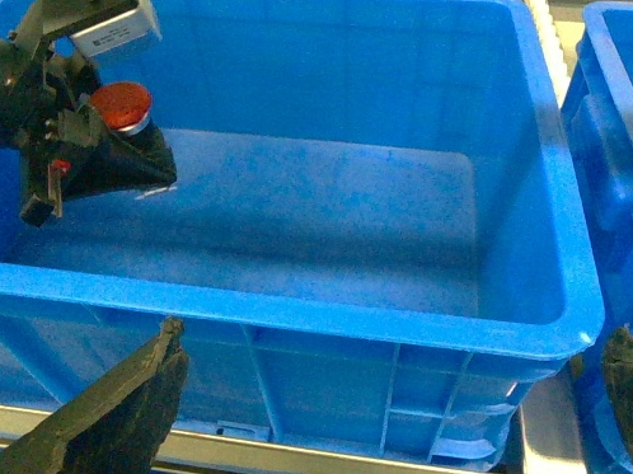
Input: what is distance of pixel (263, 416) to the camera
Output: 307 mm
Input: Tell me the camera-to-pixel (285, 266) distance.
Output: 434 mm
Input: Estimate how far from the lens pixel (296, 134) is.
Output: 526 mm
